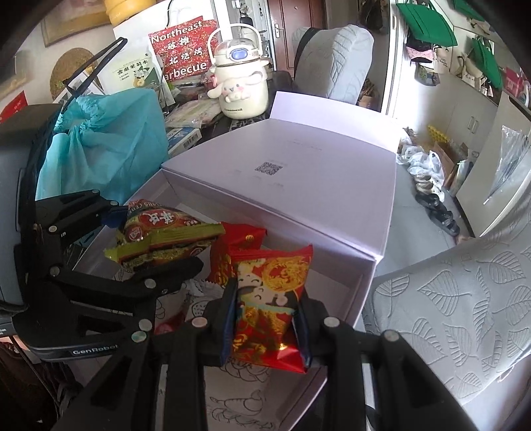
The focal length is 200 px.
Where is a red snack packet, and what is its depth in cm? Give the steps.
Position in the image: (240, 237)
Edges: (219, 285), (245, 224)
Size in pixels = sqrt((245 - 219)^2 + (285 - 224)^2) = 66 px
Actual size ≈ 5.3 cm
Depth = focal length * actual size / size in pixels = 200 * 5.3 / 66 = 16.1 cm
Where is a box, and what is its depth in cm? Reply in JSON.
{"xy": [310, 174], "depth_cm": 17.6}
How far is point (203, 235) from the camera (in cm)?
13.4
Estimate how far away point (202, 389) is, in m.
0.05
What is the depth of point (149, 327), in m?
0.08
